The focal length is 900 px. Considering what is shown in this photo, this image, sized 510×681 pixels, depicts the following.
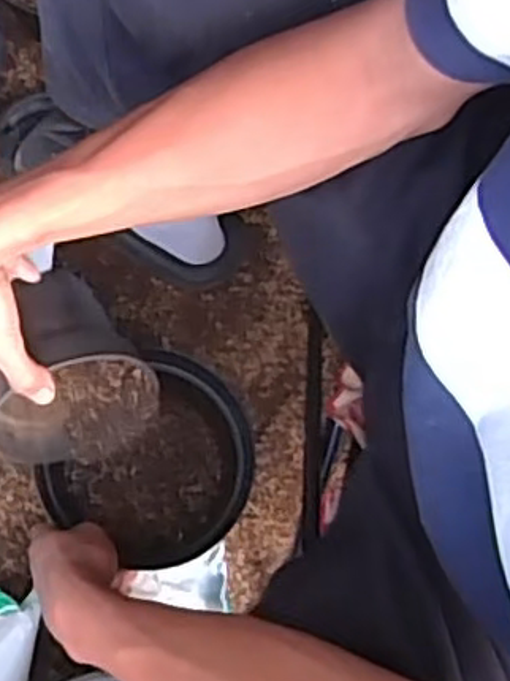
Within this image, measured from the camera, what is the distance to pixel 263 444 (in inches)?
33.18

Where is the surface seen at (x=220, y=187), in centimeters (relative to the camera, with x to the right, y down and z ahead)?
(-1.8, -8.0, 46.5)

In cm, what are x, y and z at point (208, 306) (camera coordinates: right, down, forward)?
(-4.6, -3.4, 86.3)

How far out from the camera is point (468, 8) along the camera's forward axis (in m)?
0.367

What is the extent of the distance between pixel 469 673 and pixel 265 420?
1.312 feet

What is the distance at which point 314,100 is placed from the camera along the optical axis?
0.435 metres

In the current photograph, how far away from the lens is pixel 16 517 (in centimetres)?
75.5

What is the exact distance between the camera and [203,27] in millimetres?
482

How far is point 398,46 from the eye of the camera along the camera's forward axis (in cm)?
41.7

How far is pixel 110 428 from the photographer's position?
2.159 feet

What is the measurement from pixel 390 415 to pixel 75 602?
0.706 ft

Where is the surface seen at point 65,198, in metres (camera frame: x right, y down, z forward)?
(-0.101, -0.076, 0.467)

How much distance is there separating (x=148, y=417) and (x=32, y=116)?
14.50 inches

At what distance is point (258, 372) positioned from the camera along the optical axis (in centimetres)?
85.6

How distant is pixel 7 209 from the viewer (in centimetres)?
47.2

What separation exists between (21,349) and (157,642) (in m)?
0.187
